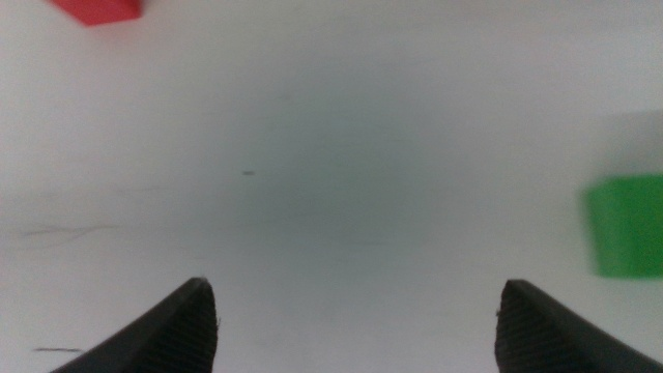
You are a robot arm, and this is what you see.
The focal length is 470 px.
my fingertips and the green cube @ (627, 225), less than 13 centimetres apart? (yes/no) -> No
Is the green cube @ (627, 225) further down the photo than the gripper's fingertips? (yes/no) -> No
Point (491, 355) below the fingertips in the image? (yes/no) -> Yes
